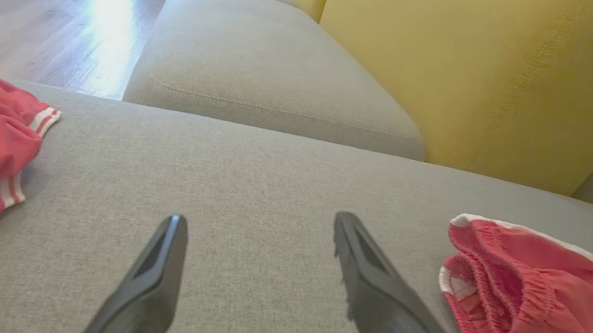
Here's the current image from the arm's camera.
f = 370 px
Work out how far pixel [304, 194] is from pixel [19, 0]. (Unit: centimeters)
roughly 209.7 cm
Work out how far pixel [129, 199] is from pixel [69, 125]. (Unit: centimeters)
roughly 12.7 cm
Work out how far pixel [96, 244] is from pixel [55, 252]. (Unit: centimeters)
roughly 2.3 cm
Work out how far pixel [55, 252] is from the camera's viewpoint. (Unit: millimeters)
The depth is 205 mm.
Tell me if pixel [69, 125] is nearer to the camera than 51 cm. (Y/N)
Y
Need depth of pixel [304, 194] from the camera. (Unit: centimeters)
The depth is 33.7 cm.
